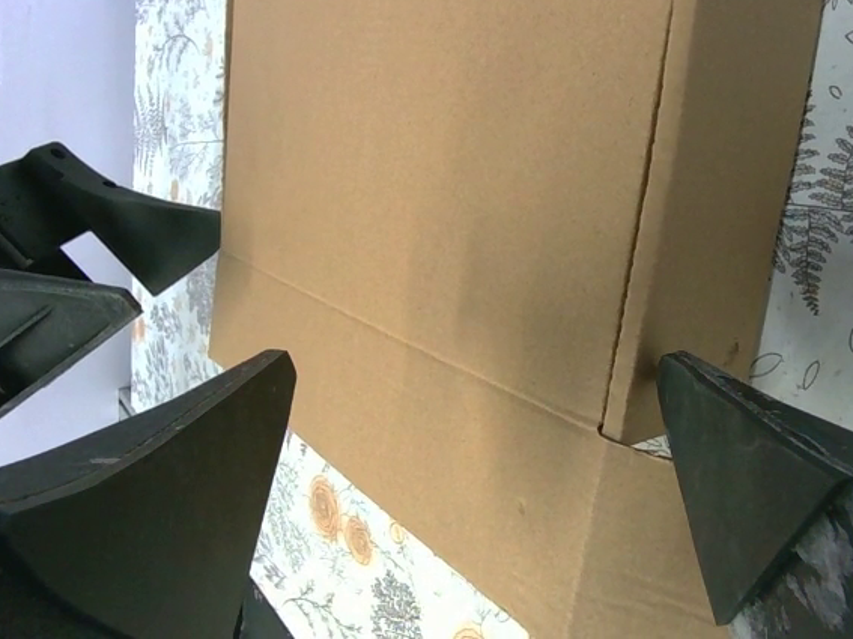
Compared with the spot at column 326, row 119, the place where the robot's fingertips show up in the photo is lower.
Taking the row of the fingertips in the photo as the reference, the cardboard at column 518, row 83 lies above it.
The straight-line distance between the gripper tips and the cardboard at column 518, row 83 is 6.8 centimeters.
